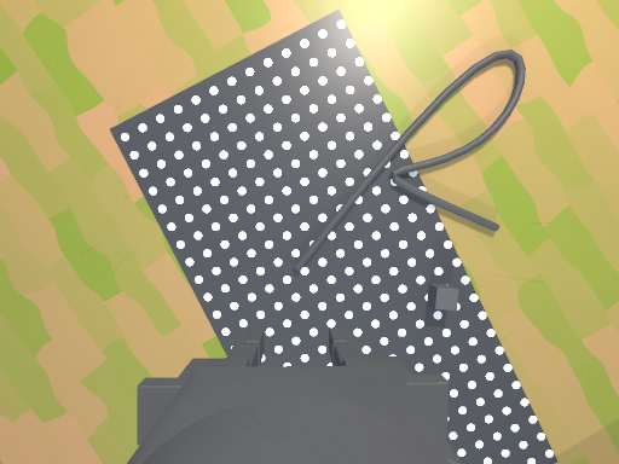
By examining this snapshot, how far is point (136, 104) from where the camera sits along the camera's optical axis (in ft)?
0.872

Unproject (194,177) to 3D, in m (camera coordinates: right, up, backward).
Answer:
(-0.103, 0.049, -0.267)

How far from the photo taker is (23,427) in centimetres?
28.0

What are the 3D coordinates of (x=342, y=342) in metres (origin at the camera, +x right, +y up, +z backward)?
(0.016, -0.052, -0.140)

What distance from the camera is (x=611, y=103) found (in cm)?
26.1

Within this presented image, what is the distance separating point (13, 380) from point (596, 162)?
56.4cm

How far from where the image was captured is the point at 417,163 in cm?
25.8

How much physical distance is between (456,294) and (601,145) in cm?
18.5

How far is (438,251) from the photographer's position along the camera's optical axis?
267 millimetres

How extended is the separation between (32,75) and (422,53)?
346 millimetres

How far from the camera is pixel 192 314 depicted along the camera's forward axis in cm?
27.3

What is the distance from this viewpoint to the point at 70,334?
0.275 metres

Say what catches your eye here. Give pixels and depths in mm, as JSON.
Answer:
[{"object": "cube", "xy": [443, 297], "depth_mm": 251}]

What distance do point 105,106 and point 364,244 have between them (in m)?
0.262

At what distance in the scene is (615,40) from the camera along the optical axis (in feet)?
0.847
